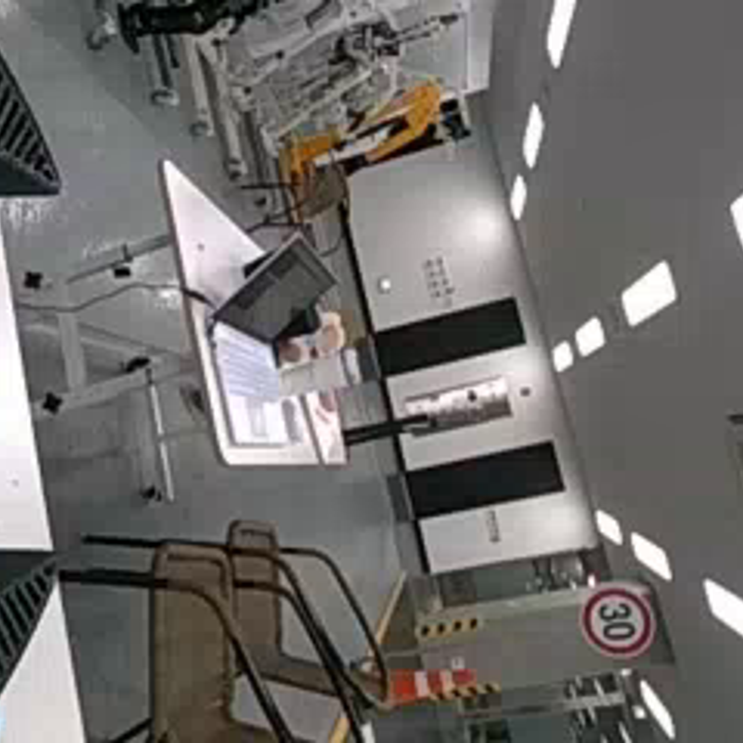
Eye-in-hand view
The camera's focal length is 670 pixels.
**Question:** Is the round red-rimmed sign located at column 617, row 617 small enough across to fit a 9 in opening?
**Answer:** nope

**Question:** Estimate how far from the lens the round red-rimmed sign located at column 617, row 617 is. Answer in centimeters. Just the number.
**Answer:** 439.7

